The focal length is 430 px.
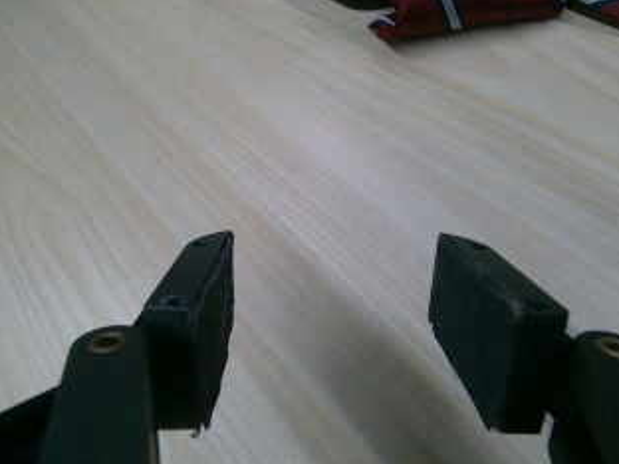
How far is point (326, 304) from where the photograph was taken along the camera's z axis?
13.8 cm

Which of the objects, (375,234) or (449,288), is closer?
(449,288)

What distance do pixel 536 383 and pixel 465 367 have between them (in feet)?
0.052

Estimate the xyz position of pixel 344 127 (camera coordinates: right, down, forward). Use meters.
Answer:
(0.013, -0.040, 0.167)

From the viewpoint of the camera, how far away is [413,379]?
0.410ft

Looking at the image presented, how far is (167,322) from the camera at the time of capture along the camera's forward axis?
67 mm

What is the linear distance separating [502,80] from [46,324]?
0.191m

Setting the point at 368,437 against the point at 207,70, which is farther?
the point at 207,70

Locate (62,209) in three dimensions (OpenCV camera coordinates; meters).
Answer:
(-0.102, -0.009, 0.172)

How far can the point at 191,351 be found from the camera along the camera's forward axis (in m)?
0.068

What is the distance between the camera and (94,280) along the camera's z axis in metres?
0.156

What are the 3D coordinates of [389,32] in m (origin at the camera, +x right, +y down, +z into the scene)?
(0.032, -0.079, 0.172)

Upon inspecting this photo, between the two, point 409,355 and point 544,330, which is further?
point 409,355

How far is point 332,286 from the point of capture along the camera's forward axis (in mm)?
141

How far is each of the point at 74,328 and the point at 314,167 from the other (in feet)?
0.340

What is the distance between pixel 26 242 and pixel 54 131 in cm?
5.6

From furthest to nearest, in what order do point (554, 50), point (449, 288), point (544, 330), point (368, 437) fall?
point (554, 50), point (368, 437), point (449, 288), point (544, 330)

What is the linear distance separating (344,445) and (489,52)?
15.2cm

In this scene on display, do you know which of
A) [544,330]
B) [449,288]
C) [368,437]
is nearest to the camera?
[544,330]

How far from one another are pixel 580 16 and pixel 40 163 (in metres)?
0.231

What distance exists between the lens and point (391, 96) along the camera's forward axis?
16.9 centimetres

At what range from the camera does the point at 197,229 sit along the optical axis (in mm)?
158

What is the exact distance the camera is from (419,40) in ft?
0.587
